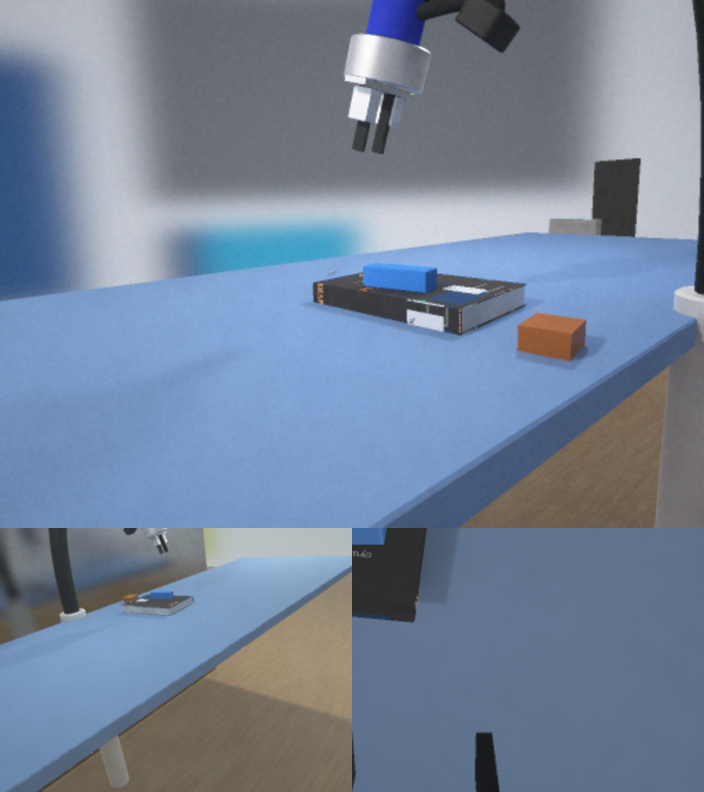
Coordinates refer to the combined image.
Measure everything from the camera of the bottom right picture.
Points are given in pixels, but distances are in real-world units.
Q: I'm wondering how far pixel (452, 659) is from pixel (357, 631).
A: 2.6 inches
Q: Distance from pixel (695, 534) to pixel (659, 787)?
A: 10.5 inches
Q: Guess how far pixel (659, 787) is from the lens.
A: 20.1 inches
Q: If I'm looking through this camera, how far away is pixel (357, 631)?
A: 13.3 inches
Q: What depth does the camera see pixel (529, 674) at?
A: 15.1 inches
